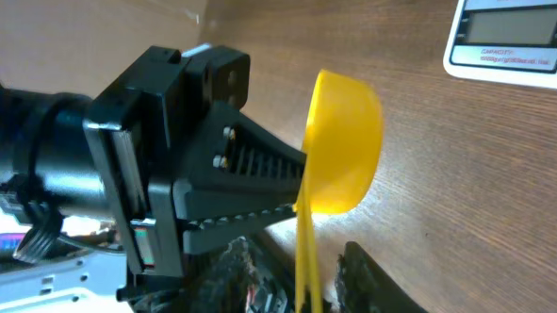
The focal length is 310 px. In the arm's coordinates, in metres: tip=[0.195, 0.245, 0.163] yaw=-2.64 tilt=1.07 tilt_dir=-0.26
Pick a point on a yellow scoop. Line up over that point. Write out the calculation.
Yellow scoop: pixel (344, 125)
Spot straight below the gripper: (512, 234)
Error right in the picture ≈ -0.006 m
Error up in the picture ≈ 0.048 m
Picture right, in the arm's axes = (cos(yaw), sin(yaw)) = (cos(-2.64), sin(-2.64)) = (-0.877, -0.481)
Picture up, in the arm's axes = (-sin(yaw), cos(yaw)) = (0.481, -0.877)
Move = error right · picture right + error up · picture up = -0.006 · (-0.877, -0.481) + 0.048 · (0.481, -0.877) = (0.028, -0.039) m
Target = tip + move = (0.195, 0.245) + (0.028, -0.039) = (0.223, 0.206) m
Length of the move = √(0.028² + (-0.039)²) = 0.048 m
Lined up before the move (within 0.02 m)? 0.048 ≥ 0.02, so no
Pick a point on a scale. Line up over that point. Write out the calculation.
Scale: pixel (524, 40)
Spot straight below the gripper: (512, 234)
Error right in the picture ≈ 0.029 m
Error up in the picture ≈ 0.119 m
Picture right, in the arm's axes = (cos(yaw), sin(yaw)) = (cos(-2.64), sin(-2.64)) = (-0.877, -0.481)
Picture up, in the arm's axes = (-sin(yaw), cos(yaw)) = (0.481, -0.877)
Move = error right · picture right + error up · picture up = 0.029 · (-0.877, -0.481) + 0.119 · (0.481, -0.877) = (0.032, -0.118) m
Target = tip + move = (0.195, 0.245) + (0.032, -0.118) = (0.227, 0.127) m
Length of the move = √(0.032² + (-0.118)²) = 0.122 m
Lined up before the move (within 0.02 m)? 0.122 ≥ 0.02, so no
